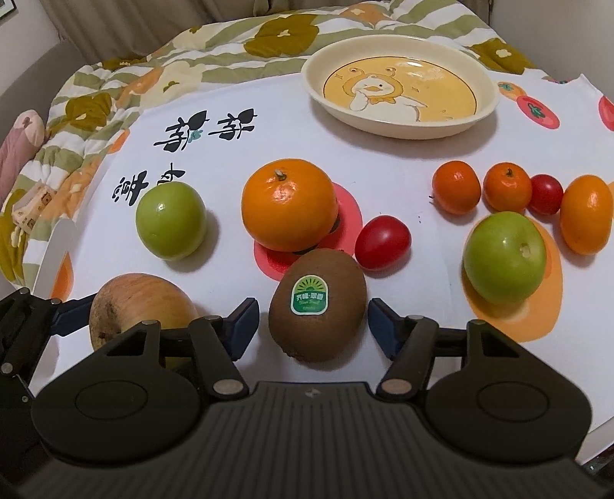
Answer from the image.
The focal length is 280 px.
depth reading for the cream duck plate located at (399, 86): 25.9 cm
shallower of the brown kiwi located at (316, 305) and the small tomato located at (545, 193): the brown kiwi
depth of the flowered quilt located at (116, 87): 82.1 cm
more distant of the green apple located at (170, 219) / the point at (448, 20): the point at (448, 20)
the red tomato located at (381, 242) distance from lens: 15.8 cm
